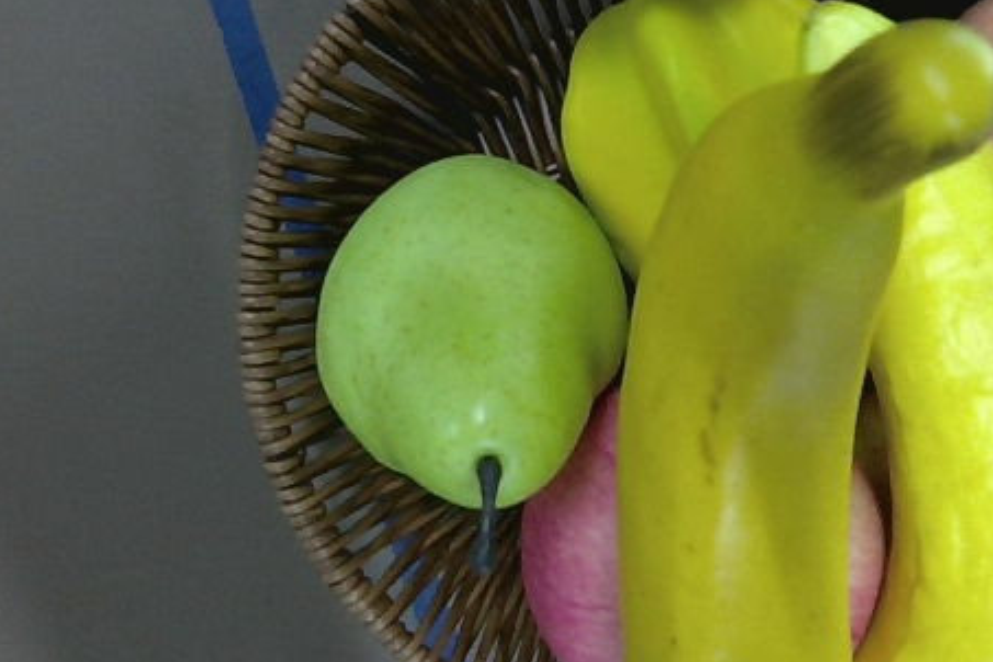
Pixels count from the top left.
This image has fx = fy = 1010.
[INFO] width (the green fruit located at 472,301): 6.5 centimeters
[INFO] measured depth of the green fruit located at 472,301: 20.2 centimeters
